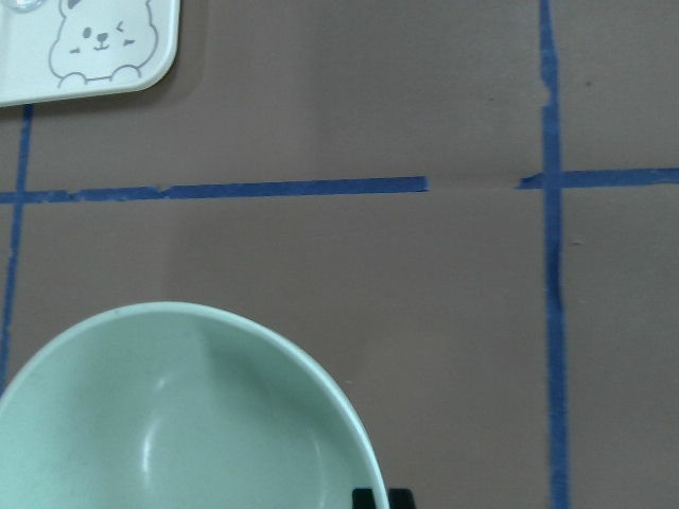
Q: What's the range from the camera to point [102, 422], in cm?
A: 18.8 centimetres
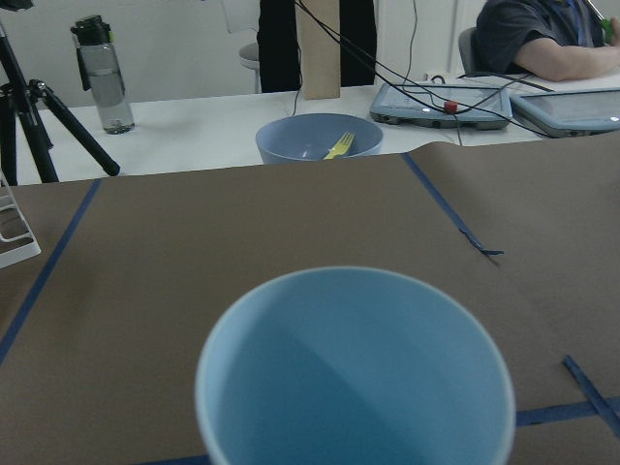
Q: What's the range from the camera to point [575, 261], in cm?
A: 40.0 centimetres
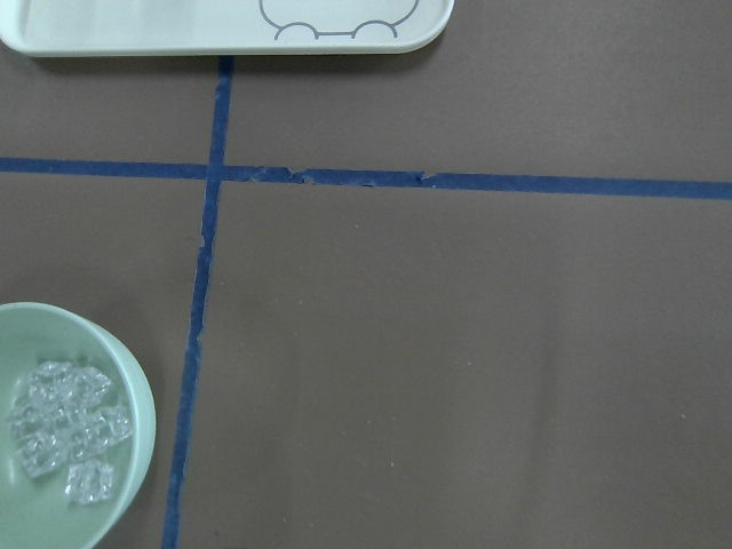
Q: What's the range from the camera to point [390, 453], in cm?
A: 29.9 centimetres
